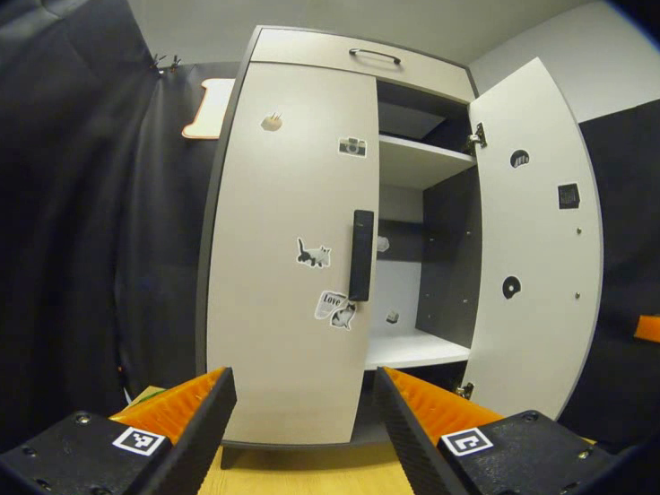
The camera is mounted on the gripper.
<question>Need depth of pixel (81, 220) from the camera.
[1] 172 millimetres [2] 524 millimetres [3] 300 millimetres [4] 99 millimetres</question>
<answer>2</answer>
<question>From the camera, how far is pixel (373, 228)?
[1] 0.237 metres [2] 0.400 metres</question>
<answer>2</answer>
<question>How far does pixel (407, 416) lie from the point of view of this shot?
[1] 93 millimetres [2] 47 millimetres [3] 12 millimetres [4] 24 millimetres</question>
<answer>1</answer>
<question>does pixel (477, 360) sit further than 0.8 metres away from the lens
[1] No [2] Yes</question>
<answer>1</answer>
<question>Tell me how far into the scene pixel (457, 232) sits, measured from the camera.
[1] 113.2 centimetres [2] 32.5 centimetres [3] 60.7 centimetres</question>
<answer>3</answer>
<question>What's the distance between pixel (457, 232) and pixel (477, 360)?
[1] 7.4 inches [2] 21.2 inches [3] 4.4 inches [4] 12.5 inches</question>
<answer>4</answer>
